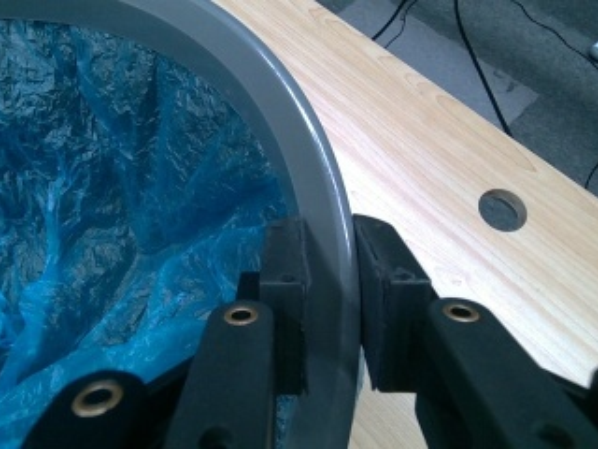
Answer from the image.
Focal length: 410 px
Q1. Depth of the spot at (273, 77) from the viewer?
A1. 11.7 cm.

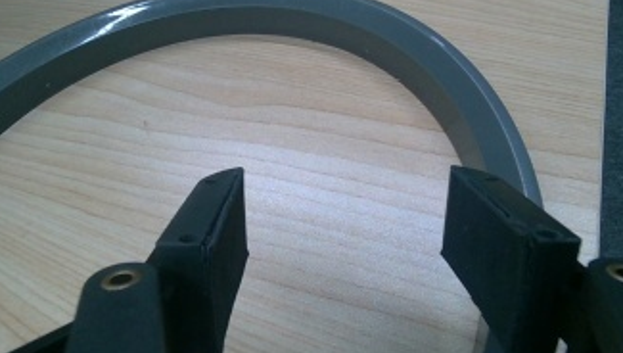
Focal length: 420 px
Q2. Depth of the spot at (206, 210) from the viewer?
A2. 8.2 cm.

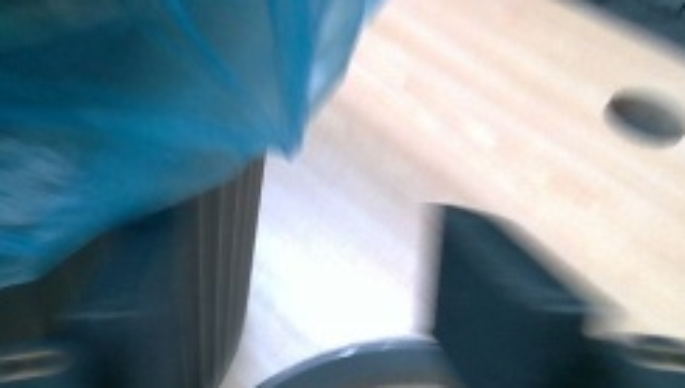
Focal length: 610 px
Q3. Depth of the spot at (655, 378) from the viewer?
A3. 6.8 cm.

